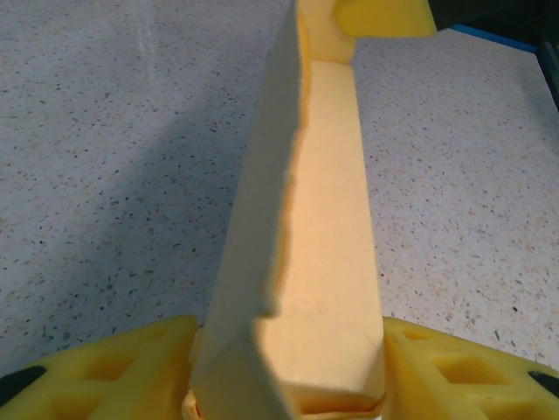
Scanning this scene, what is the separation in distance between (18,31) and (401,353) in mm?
425

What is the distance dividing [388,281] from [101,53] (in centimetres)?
32.5

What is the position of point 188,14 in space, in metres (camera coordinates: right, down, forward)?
(-0.109, -0.233, 0.403)

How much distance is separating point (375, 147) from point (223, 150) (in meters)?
0.13

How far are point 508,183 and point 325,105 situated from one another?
0.768ft

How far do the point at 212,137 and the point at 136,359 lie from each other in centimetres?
22.0

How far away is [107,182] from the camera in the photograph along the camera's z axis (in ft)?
0.74

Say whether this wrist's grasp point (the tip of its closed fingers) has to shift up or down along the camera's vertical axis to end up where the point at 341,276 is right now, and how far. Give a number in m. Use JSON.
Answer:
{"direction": "up", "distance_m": 0.017}

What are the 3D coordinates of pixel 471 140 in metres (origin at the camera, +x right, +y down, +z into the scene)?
(0.181, -0.065, 0.319)

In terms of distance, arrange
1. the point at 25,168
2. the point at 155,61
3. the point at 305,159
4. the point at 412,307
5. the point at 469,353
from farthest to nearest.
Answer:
the point at 155,61, the point at 25,168, the point at 412,307, the point at 305,159, the point at 469,353

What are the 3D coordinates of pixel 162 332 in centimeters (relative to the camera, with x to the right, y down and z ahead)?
(-2.8, 2.9, 8.0)

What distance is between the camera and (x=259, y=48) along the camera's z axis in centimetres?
37.5

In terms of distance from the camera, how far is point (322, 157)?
114 mm

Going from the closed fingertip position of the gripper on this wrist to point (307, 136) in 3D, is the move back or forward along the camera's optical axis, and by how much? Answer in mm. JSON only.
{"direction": "forward", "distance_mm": 27}

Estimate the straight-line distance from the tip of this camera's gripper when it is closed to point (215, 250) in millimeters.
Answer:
118

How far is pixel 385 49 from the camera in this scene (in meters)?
0.42

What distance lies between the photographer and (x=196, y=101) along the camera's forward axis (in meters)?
0.30

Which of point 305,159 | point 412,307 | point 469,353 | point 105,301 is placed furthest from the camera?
point 412,307

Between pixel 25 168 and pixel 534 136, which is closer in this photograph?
pixel 25 168

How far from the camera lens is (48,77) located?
0.940 ft

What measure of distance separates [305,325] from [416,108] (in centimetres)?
32.2

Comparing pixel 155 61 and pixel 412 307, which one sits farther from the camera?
pixel 155 61

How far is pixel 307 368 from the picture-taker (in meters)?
0.07

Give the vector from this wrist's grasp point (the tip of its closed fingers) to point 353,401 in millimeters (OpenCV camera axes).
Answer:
(15, 7, -20)

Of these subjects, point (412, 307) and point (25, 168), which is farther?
point (25, 168)

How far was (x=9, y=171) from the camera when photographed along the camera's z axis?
218 mm

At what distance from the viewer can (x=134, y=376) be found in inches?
2.41
